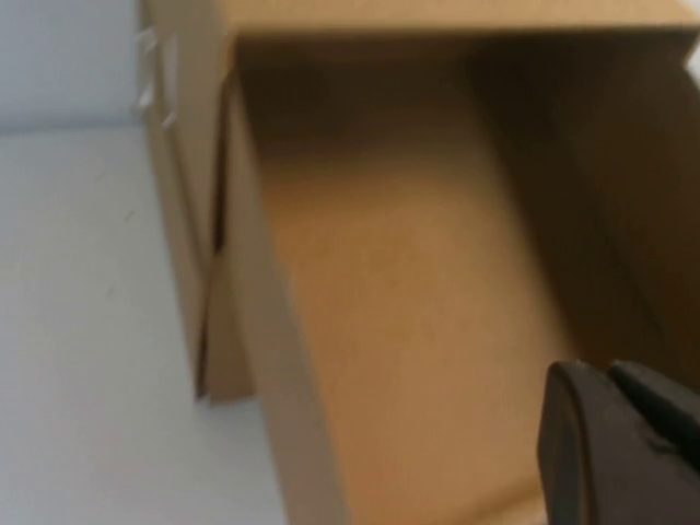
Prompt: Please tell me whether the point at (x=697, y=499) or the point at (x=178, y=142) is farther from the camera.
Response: The point at (x=178, y=142)

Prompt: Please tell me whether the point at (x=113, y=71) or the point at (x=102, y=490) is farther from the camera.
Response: The point at (x=113, y=71)

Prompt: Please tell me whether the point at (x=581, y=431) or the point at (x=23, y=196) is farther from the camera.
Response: The point at (x=23, y=196)

